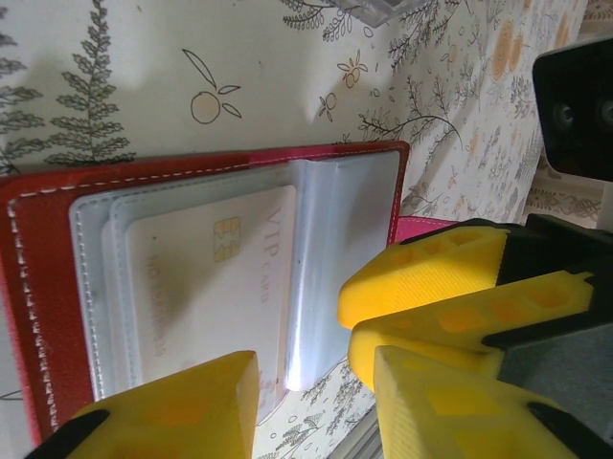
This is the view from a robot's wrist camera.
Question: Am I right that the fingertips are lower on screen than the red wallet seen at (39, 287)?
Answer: Yes.

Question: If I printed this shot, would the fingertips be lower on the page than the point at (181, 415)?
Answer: No.

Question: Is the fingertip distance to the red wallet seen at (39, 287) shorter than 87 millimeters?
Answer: Yes.

